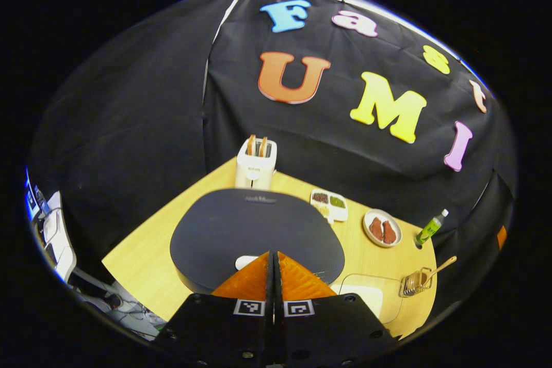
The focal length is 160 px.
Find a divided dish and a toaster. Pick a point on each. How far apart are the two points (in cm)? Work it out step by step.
Divided dish: pixel (328, 205), depth ≈ 57.0 cm
Toaster: pixel (256, 162), depth ≈ 44.2 cm
Difference across the image ≈ 28.1 cm
Depth difference = 57.0 - 44.2 = 12.8 cm
Total distance = √(difference across the image² + depth difference²) = √(28.1² + 12.8²) = 30.9 cm
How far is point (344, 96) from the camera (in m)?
0.547
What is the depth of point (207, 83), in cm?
61.6
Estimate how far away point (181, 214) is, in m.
0.417
